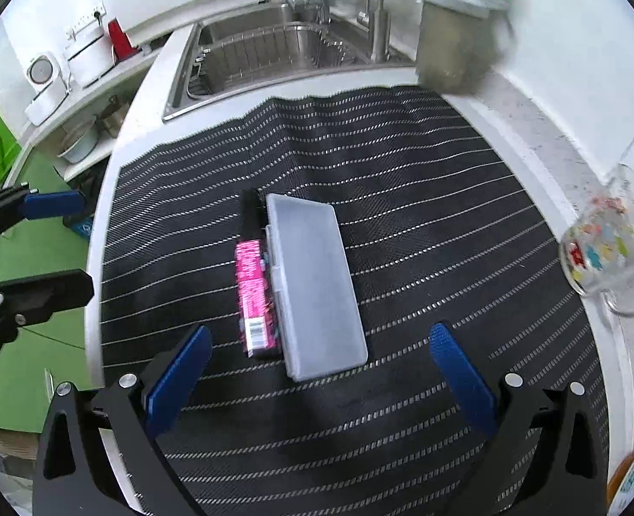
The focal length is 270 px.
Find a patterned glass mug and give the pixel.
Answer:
(604, 252)

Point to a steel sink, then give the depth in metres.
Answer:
(267, 53), 0.494 metres

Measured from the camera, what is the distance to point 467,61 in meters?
0.226

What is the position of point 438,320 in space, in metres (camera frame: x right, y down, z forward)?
(0.084, 0.044, 0.167)

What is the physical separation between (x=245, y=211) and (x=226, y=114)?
173 mm

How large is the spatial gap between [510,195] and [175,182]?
0.338 metres

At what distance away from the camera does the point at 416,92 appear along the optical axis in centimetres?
27.9

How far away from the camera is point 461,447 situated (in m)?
0.127

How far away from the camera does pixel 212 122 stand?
0.272 m

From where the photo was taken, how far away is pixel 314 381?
0.514 feet

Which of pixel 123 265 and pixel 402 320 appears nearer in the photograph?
pixel 402 320

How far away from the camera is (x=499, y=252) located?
0.605ft

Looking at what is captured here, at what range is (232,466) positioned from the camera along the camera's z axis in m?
0.132

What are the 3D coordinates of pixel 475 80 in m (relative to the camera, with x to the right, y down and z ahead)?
(0.229, -0.255, 0.268)

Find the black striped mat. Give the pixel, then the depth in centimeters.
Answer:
(427, 213), 20.2 centimeters

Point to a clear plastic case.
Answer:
[317,286]

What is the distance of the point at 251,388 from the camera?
6.16 inches

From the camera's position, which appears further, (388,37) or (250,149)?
(388,37)

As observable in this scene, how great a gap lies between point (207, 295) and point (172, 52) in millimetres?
683

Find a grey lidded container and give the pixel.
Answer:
(453, 36)

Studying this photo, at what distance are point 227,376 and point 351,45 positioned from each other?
0.529 metres
